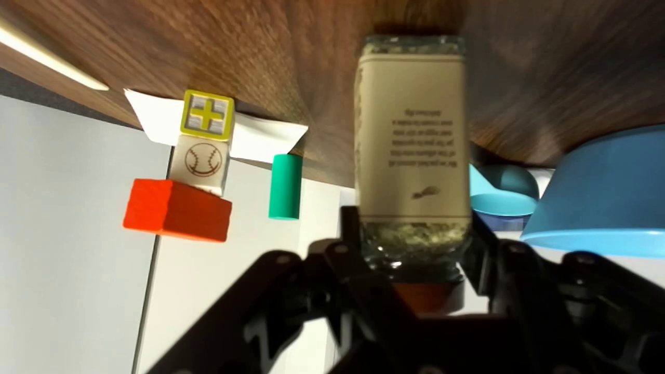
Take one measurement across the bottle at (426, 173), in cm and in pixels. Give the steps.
Physical size ~ 4.3 cm
Opposite edges: (355, 176), (468, 172)
Size in the image = sqrt((468 - 355)**2 + (176 - 172)**2) = 113 px
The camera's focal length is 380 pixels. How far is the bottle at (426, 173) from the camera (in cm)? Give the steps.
Depth = focal length * physical size / size in the image = 380 * 4.3 / 113 = 14.5 cm
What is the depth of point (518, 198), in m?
0.30
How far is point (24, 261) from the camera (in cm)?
121.7
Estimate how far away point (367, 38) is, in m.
0.16
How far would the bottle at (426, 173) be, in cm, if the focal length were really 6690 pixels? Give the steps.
Depth = focal length * physical size / size in the image = 6690 * 4.3 / 113 = 254.6 cm
